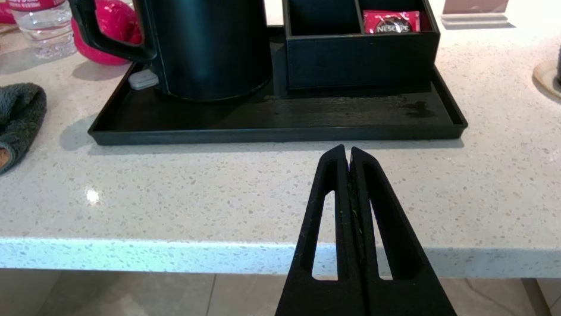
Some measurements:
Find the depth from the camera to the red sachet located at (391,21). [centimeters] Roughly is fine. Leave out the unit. 45
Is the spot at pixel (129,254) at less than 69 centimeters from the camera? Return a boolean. True
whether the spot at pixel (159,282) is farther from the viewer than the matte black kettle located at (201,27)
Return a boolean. True
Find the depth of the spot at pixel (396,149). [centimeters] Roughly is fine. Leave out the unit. 36
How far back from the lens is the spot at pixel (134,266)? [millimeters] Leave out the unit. 311
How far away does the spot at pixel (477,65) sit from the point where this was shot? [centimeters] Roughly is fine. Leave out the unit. 47
